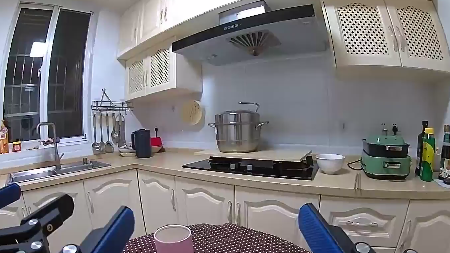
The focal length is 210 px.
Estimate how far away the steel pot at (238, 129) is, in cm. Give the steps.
Actual size ≈ 28.7 cm
Edges: (217, 142), (259, 120)
Apparent size = √((259 - 217)² + (142 - 120)²) = 47 px
Depth = focal length × actual size / apparent size = 210 × 28.7 / 47 = 128.2 cm
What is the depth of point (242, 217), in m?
0.952
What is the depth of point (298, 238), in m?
0.797
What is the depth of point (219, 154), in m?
1.169
